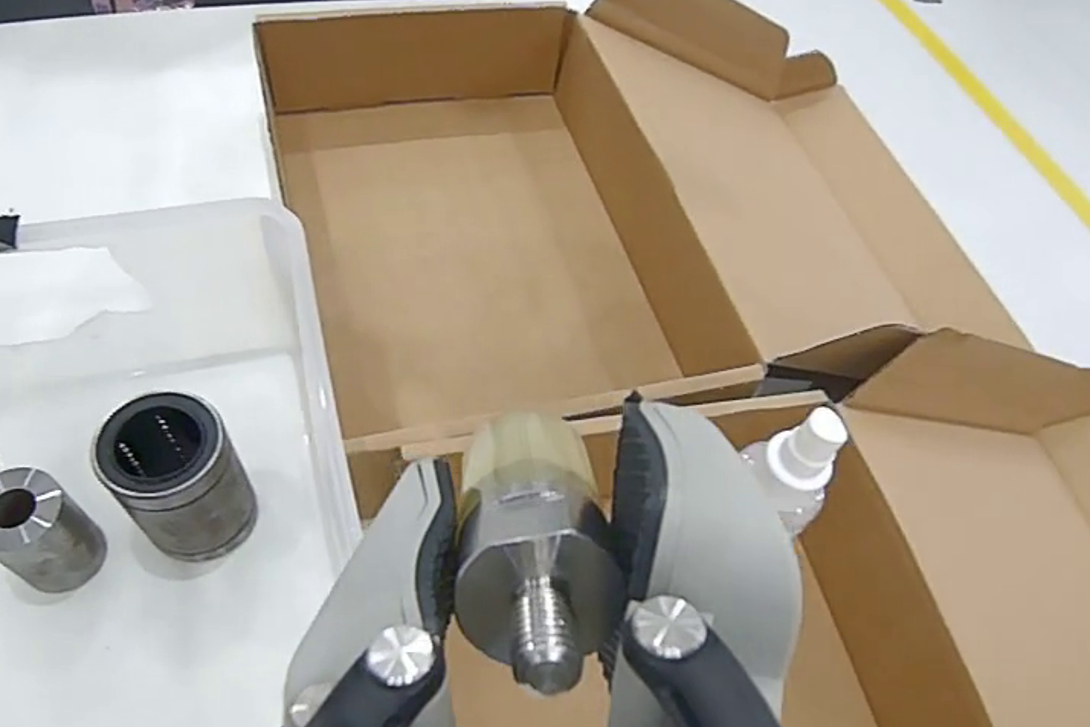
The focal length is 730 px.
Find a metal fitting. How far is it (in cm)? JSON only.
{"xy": [521, 558], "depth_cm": 10.8}
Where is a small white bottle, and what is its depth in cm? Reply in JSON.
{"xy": [802, 446], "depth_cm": 26.3}
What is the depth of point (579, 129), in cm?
50.8
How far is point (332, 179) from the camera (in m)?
0.47
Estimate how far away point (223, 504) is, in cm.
31.8
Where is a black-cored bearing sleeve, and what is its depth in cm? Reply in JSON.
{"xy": [174, 478], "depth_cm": 29.0}
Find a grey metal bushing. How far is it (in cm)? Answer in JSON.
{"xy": [26, 526], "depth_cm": 29.0}
